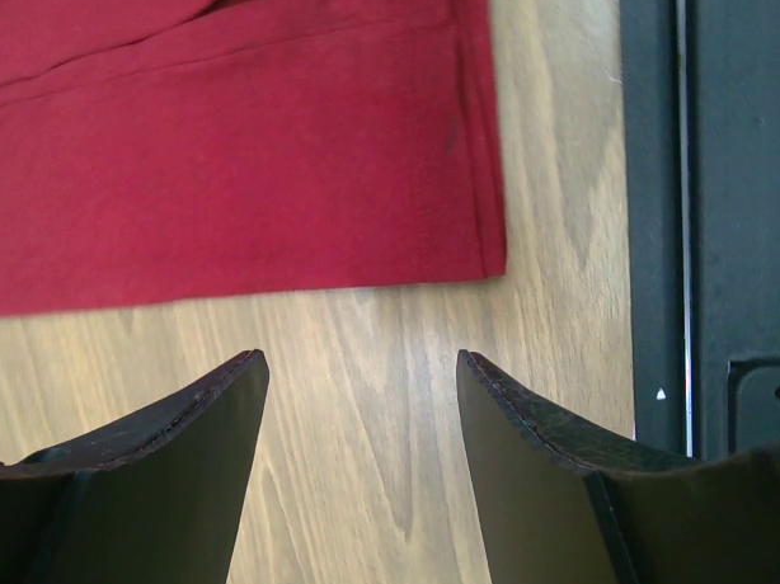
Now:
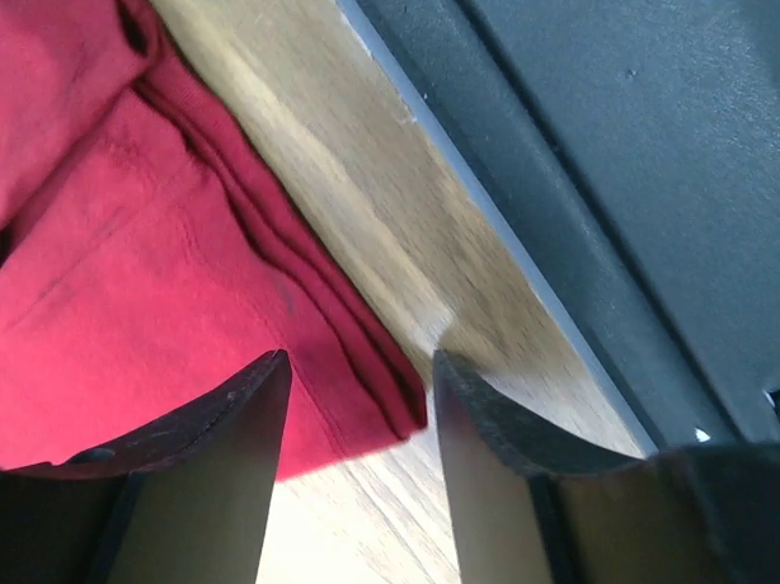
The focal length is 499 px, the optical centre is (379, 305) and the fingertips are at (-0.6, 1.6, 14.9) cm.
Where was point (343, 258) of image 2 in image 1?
[508, 136]
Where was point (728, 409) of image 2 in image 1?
[700, 367]
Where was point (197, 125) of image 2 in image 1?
out of view
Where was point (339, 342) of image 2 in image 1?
[472, 187]
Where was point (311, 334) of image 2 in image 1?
[452, 173]
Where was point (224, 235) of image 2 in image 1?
[438, 67]
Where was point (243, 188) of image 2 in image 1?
[470, 45]
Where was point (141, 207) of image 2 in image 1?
[374, 22]
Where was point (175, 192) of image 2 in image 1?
[413, 22]
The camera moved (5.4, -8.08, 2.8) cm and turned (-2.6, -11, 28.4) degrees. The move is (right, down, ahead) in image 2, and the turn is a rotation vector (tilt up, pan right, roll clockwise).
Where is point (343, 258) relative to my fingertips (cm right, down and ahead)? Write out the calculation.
Same point in image 1: (508, 136)
Lens distortion: small
Corrected for the turn = (508, 136) rotated by (2.6, 11, -28.4) degrees = (504, 33)
Disparity in y = 33 - 258 = -225 px
Pixels from centre = 33 - 305 = -272 px
Depth = (focal length * move down - pixels from centre * move ahead) / disparity = (499 * (-8.08) - (-272) * 2.8) / (-225) = (-4031.92 - (-761.6)) / (-225) = -3270.32 / (-225) = 14.5 cm
Right of the camera = (x - centre x) * depth / focal length = (343 - 379) * 14.5 / 499 = -1.0 cm
Down from the camera = (y - centre y) * depth / focal length = (258 - 305) * 14.5 / 499 = -1.4 cm
From the fingertips = (right, down, depth) - fingertips = (-1.0, -1.4, 14.5) - (-0.6, 1.6, 14.9) = (-0.4, -3.0, -0.4) cm
Would closing now pinch that exact spot? no
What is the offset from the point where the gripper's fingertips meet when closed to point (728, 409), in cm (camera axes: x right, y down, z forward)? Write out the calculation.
Same point in image 1: (700, 367)
Lens distortion: small
Corrected for the turn = (700, 367) rotated by (2.6, 11, -28.4) degrees = (837, 141)
Disparity in y = 141 - 409 = -268 px
Pixels from centre = 141 - 305 = -164 px
Depth = (focal length * move down - pixels from centre * move ahead) / disparity = (499 * (-8.08) - (-164) * 2.8) / (-268) = (-4031.92 - (-459.2)) / (-268) = -3572.72 / (-268) = 13.3 cm
Right of the camera = (x - centre x) * depth / focal length = (728 - 379) * 13.3 / 499 = 9.3 cm
Down from the camera = (y - centre y) * depth / focal length = (409 - 305) * 13.3 / 499 = 2.8 cm
From the fingertips = (right, down, depth) - fingertips = (9.3, 2.8, 13.3) - (-0.6, 1.6, 14.9) = (9.9, 1.2, -1.6) cm
Would closing now pinch that exact spot? no
